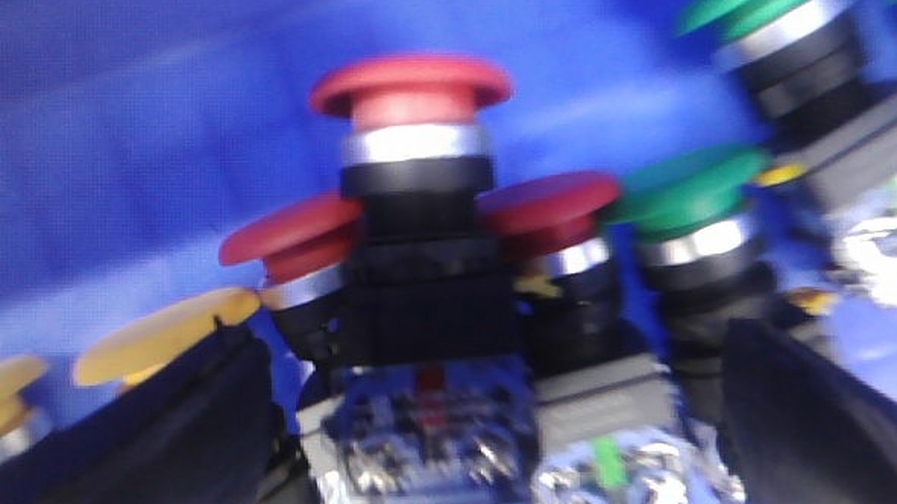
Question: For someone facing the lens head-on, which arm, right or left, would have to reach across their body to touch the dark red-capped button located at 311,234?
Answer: left

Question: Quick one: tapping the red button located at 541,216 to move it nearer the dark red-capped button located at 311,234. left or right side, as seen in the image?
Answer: right

